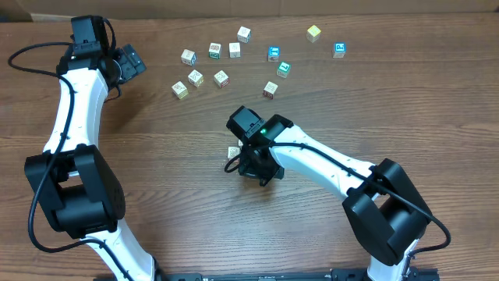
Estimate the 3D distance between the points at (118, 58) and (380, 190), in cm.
60.4
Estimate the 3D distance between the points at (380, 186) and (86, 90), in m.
0.466
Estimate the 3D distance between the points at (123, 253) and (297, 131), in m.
0.349
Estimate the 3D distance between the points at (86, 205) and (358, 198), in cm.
36.8
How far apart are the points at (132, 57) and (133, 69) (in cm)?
3.6
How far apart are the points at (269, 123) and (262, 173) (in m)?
0.177
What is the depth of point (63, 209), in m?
0.491
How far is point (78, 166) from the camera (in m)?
0.466
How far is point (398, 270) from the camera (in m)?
0.579
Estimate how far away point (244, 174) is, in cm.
78.7
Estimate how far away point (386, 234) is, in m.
0.465
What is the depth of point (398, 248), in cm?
47.3
